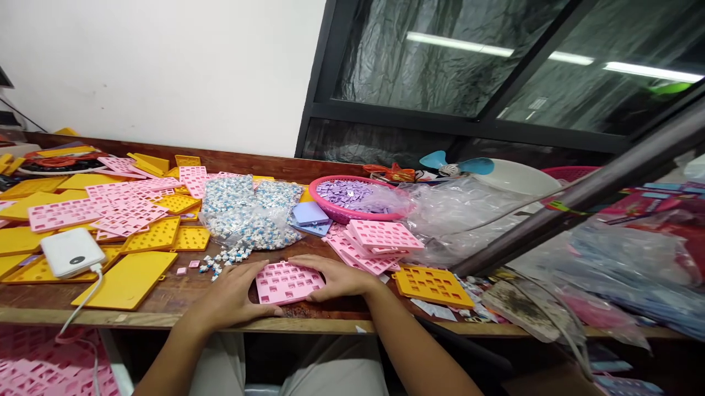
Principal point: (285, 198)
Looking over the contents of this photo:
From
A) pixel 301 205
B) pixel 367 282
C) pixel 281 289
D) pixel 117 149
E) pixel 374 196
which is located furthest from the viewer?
pixel 117 149

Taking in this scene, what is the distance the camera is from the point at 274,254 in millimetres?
449

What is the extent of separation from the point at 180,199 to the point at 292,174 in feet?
1.588

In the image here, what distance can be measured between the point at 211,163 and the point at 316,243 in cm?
65.1

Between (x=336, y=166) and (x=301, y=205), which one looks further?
(x=336, y=166)

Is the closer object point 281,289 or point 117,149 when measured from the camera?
point 281,289

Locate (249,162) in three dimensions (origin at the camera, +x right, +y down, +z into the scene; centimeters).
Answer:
(-16.0, -21.4, 78.6)

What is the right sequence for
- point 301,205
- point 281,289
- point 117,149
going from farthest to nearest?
1. point 117,149
2. point 301,205
3. point 281,289

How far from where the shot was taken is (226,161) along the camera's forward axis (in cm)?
79.7

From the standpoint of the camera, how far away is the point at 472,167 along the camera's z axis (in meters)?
0.686

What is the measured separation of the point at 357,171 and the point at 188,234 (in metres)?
0.769

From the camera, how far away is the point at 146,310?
304mm

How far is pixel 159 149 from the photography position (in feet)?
2.466

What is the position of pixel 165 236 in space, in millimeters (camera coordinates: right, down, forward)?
(-303, 129, 442)

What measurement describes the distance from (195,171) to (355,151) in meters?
0.778

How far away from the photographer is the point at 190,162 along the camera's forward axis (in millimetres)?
798

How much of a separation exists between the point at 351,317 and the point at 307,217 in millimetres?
312

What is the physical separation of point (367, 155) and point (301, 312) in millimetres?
926

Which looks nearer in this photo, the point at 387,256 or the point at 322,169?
the point at 387,256

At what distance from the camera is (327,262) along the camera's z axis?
0.342 meters

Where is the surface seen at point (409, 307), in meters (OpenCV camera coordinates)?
(0.258, 0.298, 0.360)

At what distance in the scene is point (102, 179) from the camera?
0.577 meters

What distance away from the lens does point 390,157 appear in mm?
958
